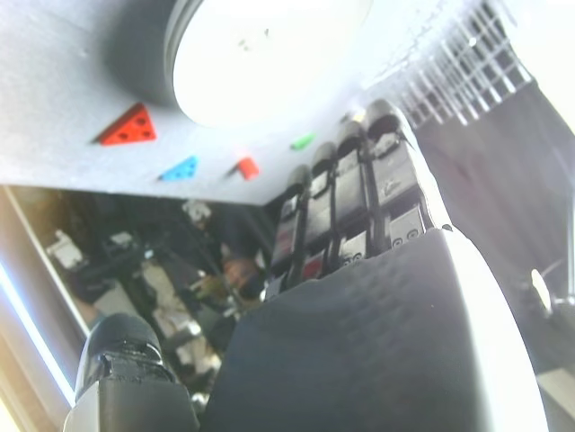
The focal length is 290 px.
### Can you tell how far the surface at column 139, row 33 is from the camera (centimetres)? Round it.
19 centimetres.

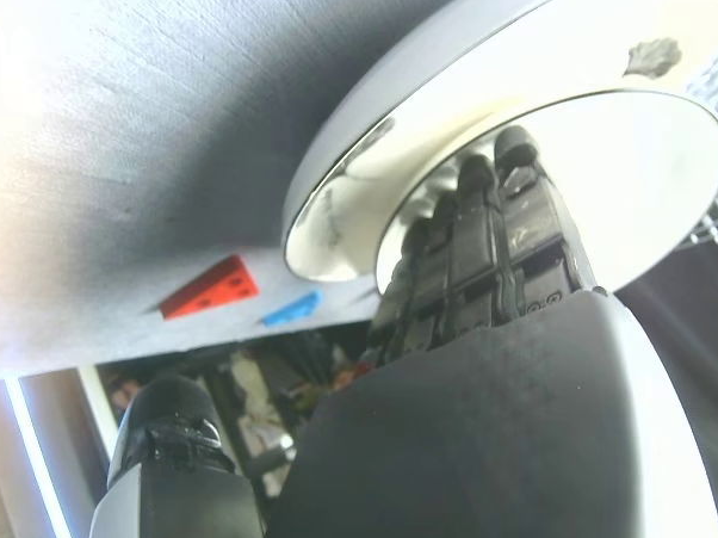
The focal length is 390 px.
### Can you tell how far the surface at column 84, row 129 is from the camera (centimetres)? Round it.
9 centimetres.

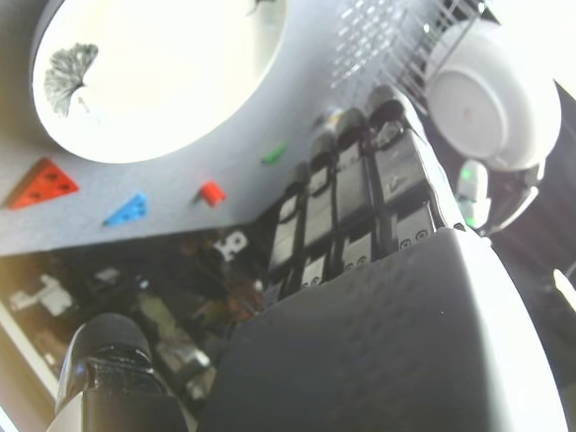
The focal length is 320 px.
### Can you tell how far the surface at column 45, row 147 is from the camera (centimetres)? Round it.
24 centimetres.

